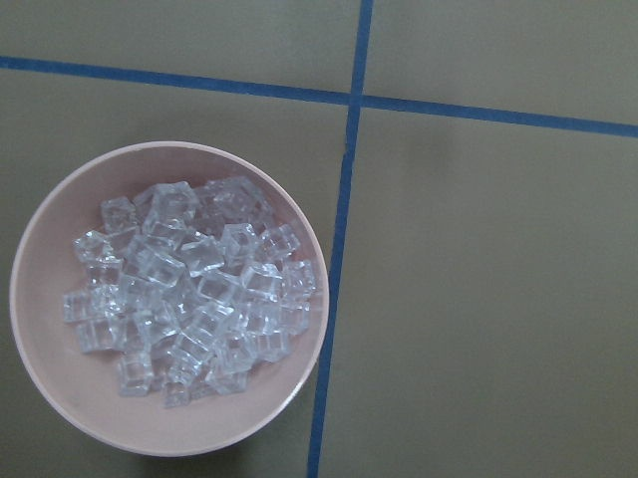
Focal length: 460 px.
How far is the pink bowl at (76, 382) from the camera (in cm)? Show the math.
Actual size ~ 20.0 cm
Edges: (10, 298), (327, 298)
Size in the image = 327 - 10 = 317 px
Depth = focal length * actual size / size in the image = 460 * 20.0 / 317 = 29.0 cm
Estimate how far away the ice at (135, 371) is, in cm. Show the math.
Actual size ~ 3.1 cm
Edges: (133, 353), (138, 395)
Size in the image = sqrt((138 - 133)**2 + (395 - 353)**2) = 42 px
Depth = focal length * actual size / size in the image = 460 * 3.1 / 42 = 34.0 cm
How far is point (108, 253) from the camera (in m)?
0.340
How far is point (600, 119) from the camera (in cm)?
38.7
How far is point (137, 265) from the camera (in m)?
0.335
